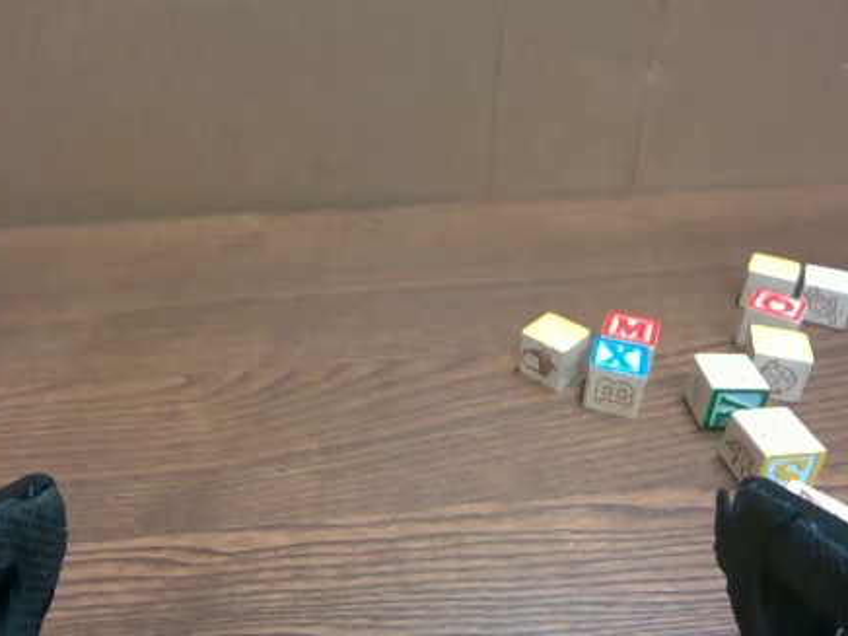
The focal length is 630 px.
the small white block at column 831, row 284 left-right relation to gripper: right
TCP advance needed to reach the small white block at column 831, row 284 (centimetres): 30.5
